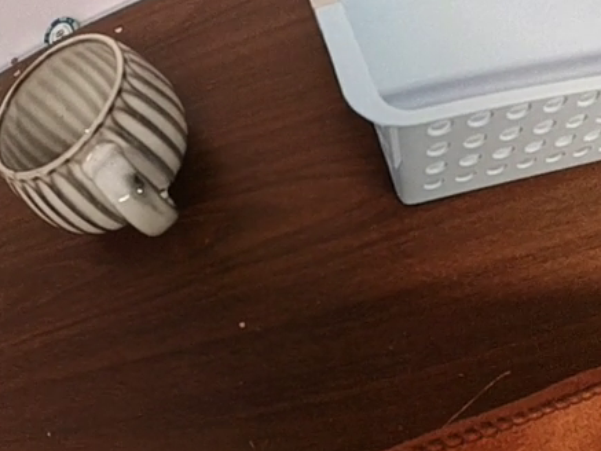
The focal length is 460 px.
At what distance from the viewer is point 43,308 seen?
24.4cm

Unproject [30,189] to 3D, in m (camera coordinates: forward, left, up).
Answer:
(0.191, 0.125, 0.020)

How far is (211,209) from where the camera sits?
0.795 feet

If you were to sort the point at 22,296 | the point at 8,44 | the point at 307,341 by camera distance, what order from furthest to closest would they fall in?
the point at 8,44 > the point at 22,296 > the point at 307,341

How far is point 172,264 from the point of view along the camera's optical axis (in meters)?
0.23

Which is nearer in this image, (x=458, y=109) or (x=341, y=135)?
(x=458, y=109)

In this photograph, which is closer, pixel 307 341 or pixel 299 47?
pixel 307 341

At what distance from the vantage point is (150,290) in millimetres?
232

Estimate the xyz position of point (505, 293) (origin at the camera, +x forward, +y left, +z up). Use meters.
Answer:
(0.191, -0.092, -0.029)

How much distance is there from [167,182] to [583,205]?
0.677ft

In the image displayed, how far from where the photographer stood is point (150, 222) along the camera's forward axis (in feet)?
0.61

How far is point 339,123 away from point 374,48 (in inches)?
2.11

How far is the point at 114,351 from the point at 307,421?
10.8 cm

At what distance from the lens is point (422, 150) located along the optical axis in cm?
16.6

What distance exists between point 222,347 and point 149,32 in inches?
9.80

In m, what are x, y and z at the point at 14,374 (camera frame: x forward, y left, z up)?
(0.231, 0.172, -0.086)

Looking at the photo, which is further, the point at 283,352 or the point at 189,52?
the point at 189,52

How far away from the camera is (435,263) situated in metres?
0.20

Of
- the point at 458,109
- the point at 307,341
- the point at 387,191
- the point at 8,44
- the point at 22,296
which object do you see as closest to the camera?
the point at 458,109

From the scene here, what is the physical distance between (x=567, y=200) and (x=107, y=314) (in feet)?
0.80

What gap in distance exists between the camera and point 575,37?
0.23m

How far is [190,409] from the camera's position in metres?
0.20

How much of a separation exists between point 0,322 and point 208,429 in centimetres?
16.3
